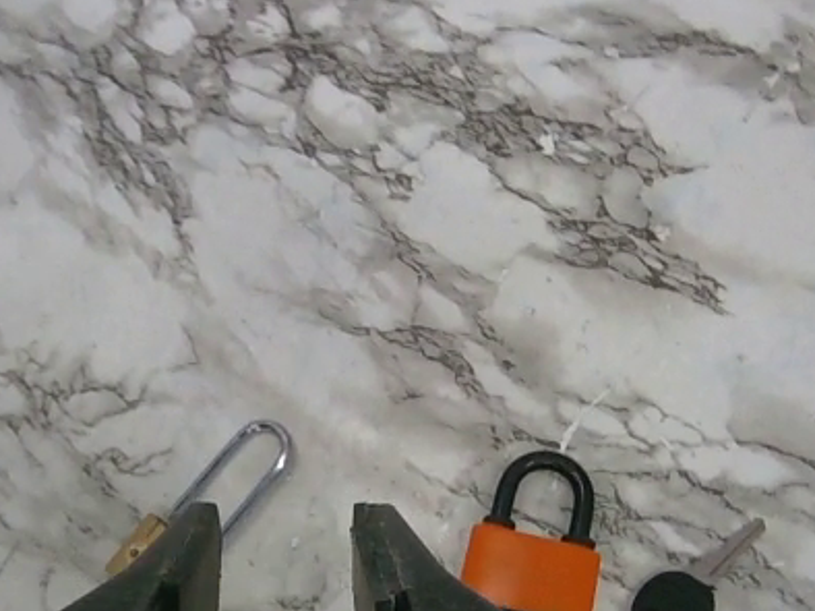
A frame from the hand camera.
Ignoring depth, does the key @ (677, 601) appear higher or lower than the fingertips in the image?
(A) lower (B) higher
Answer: A
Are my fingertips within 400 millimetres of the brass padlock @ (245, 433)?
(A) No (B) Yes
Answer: B
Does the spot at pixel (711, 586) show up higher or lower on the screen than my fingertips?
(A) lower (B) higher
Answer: A
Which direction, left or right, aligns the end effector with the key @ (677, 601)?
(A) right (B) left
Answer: A
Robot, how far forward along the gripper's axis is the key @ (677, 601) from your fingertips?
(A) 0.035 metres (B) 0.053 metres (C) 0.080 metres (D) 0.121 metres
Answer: A
